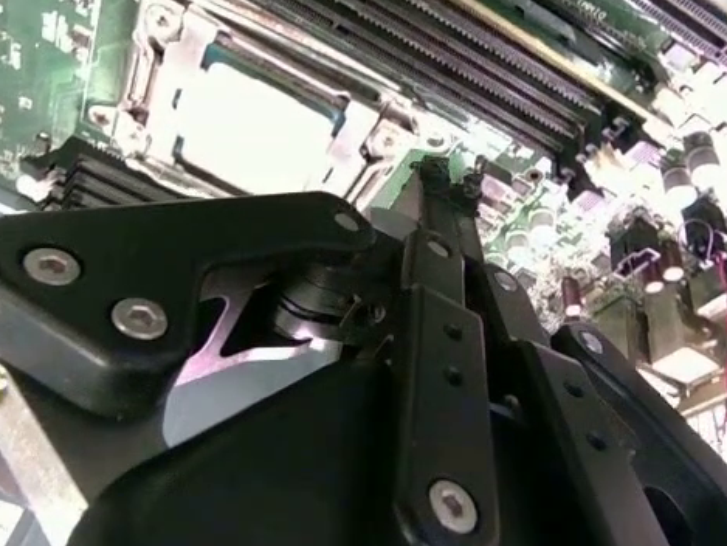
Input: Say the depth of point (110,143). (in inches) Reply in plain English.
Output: Depth: 8.3 inches.
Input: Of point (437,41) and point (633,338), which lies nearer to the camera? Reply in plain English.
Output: I'd say point (437,41).
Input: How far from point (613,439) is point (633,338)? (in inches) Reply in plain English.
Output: Roughly 5.2 inches in a straight line.
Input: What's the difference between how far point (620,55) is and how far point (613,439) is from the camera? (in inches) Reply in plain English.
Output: Around 2.4 inches, I think.
